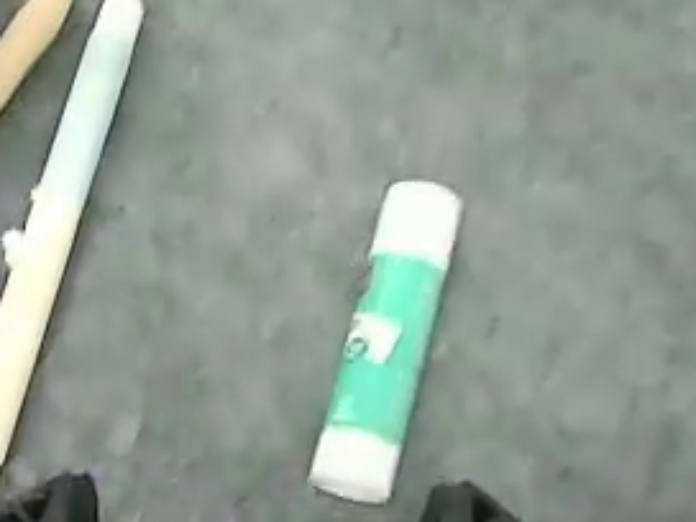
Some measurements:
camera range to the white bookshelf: can't see any white bookshelf
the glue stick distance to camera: 0.28 m
